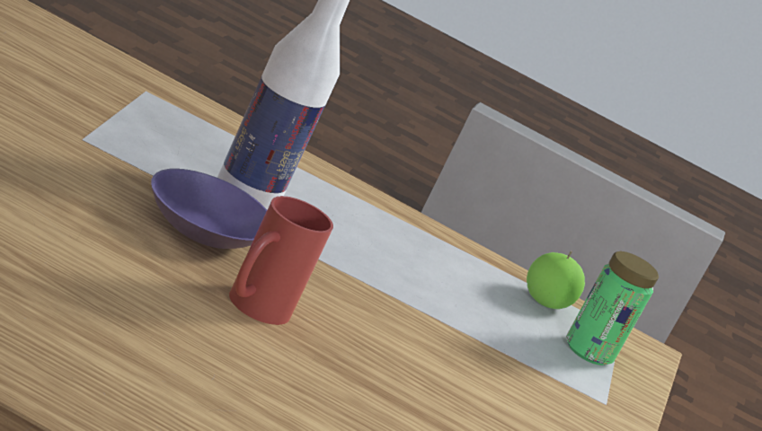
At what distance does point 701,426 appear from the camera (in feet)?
14.484

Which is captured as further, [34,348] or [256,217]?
[256,217]

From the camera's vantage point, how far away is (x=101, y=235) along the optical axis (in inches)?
69.60

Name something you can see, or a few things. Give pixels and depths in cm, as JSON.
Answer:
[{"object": "mug", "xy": [280, 260], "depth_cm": 172.4}]

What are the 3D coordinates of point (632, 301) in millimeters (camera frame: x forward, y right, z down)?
(1969, 280, 96)

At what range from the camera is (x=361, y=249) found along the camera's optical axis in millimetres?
2012

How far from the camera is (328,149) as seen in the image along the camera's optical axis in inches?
197.02

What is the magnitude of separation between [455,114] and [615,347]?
12.492 ft

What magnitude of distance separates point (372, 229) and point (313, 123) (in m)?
0.207

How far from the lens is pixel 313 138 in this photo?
5.028m

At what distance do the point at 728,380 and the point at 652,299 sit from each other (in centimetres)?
32.8

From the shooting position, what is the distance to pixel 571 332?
2.013 m

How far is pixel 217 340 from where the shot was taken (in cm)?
167.9

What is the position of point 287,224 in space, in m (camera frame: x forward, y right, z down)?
(1.711, -0.090, 0.009)

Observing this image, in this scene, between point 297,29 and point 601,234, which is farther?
point 601,234

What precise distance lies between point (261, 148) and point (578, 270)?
1.371 ft

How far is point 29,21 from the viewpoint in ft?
7.205

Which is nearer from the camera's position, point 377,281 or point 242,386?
point 242,386
